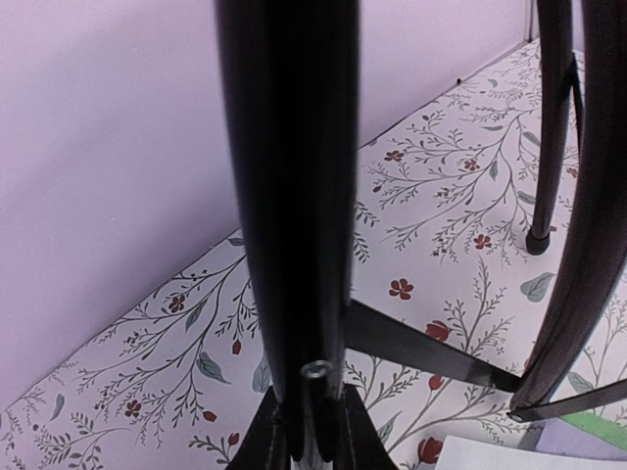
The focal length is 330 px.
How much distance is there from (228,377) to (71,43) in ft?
0.78

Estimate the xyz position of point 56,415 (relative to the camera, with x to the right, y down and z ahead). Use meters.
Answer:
(-0.219, 0.159, 0.198)

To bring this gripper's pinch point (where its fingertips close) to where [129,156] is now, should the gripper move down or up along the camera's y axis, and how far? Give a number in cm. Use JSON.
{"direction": "up", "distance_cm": 10.4}

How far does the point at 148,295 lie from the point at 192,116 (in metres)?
0.16

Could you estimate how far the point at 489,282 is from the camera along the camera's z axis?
205mm

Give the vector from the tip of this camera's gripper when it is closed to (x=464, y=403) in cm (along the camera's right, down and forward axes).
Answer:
(8.8, 4.8, 6.6)

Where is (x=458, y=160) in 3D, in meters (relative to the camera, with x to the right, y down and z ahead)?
(0.139, -0.066, 0.289)

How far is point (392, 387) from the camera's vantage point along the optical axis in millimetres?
178

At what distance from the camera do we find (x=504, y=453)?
12.8cm

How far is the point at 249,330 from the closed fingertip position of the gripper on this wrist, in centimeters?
13.9

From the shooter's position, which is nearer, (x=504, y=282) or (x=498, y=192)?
(x=504, y=282)

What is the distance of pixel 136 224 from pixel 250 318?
0.375 ft

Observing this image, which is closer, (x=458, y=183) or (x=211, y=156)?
(x=211, y=156)

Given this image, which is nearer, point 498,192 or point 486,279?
point 486,279

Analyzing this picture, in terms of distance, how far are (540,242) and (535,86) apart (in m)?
0.29

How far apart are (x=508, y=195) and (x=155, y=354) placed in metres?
0.31

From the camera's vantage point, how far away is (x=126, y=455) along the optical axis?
173 mm

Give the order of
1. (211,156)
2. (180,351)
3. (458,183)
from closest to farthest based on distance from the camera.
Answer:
(180,351) < (211,156) < (458,183)

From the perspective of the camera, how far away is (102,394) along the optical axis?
0.683 ft

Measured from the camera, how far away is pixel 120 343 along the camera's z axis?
238mm

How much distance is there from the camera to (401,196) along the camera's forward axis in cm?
27.5

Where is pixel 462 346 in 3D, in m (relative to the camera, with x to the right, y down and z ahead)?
(0.094, 0.071, 0.183)

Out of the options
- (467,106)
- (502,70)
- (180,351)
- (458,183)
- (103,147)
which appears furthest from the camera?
(502,70)

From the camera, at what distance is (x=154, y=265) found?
26.2 centimetres

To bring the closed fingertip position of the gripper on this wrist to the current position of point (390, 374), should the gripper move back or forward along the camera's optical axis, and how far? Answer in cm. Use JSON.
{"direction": "forward", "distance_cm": 9.0}

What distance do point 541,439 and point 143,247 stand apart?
12.10 inches

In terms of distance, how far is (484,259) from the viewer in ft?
0.71
